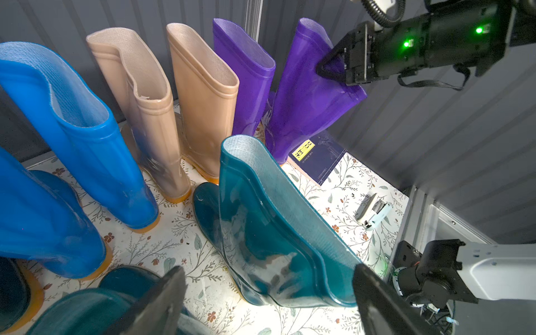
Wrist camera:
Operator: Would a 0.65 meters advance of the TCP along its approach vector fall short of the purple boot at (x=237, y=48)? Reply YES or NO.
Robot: NO.
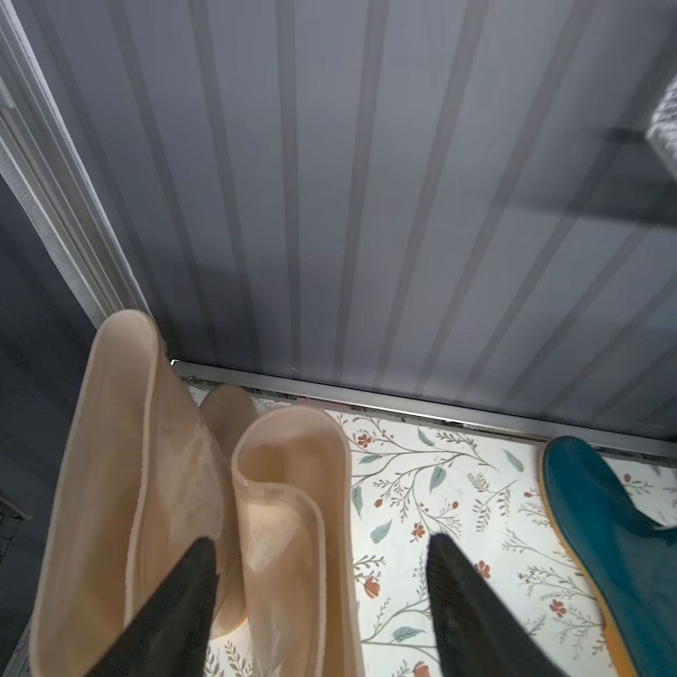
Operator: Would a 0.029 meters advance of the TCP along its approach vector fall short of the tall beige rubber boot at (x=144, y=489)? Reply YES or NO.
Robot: YES.
